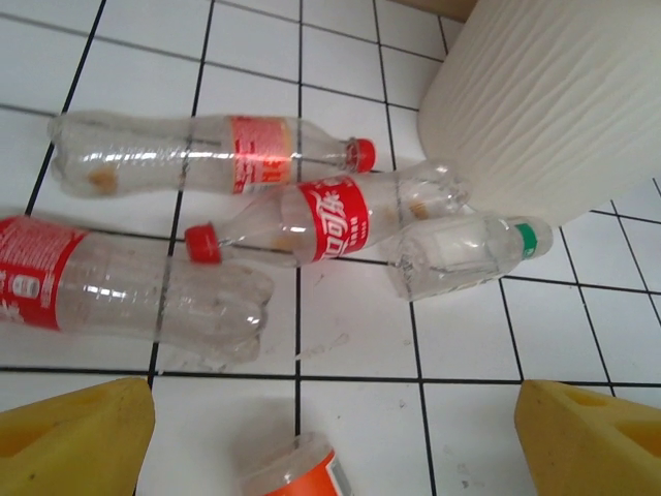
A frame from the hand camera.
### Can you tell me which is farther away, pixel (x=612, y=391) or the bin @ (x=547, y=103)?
pixel (x=612, y=391)

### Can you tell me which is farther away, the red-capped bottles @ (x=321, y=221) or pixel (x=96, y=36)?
pixel (x=96, y=36)

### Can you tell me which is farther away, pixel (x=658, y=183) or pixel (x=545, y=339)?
pixel (x=658, y=183)

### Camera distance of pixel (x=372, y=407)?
30.3 cm

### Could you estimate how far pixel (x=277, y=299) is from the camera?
31.8 cm

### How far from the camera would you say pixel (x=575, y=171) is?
33.5 cm

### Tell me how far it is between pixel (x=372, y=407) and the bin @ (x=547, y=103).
26.3 cm

